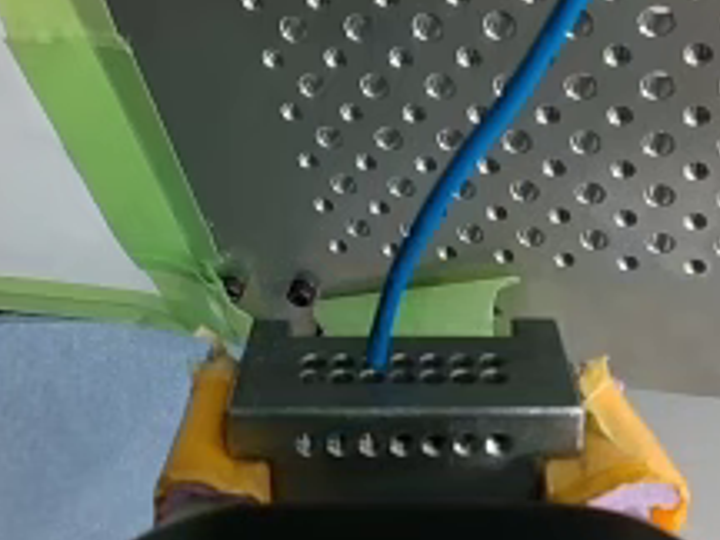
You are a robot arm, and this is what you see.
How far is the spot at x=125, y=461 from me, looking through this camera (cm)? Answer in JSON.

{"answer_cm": 51.5}

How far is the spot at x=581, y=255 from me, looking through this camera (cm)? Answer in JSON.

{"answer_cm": 32.9}

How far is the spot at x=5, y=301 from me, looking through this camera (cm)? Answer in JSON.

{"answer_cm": 47.1}

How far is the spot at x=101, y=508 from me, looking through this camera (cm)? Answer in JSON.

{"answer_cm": 53.9}

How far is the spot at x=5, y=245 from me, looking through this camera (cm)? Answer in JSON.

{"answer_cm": 42.9}

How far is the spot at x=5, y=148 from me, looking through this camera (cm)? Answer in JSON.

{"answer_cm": 37.6}

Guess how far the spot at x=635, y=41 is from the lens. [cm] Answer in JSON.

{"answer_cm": 26.3}

